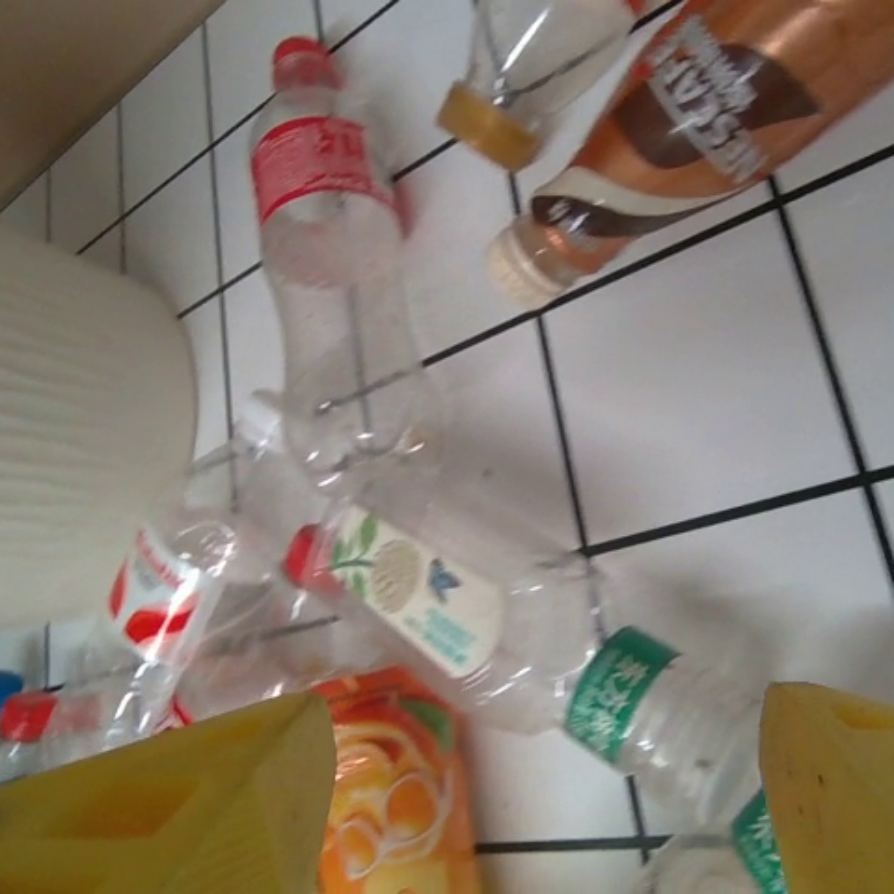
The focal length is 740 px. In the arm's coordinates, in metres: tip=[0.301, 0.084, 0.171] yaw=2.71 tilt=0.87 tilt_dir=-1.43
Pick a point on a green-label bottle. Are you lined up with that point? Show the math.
Green-label bottle: at (624, 693)
Where the gripper would land if lowered vertically: (822, 664)
Offset right in the image ≈ -0.045 m
Offset up in the image ≈ -0.007 m
Image right, in the arm's axes = (cos(yaw), sin(yaw)) = (cos(2.71), sin(2.71)) = (-0.908, 0.418)
Image up, in the arm's axes = (-sin(yaw), cos(yaw)) = (-0.418, -0.908)
Move = offset right · image right + offset up · image up = -0.045 · (-0.908, 0.418) + (-0.007) · (-0.418, -0.908) = (0.044, -0.012) m
New position = tip + move = (0.301, 0.084) + (0.044, -0.012) = (0.345, 0.072) m
Length of the move = √(0.044² + (-0.012)²) = 0.046 m
Lined up (within 0.02 m)? 0.046 ≥ 0.02, so no
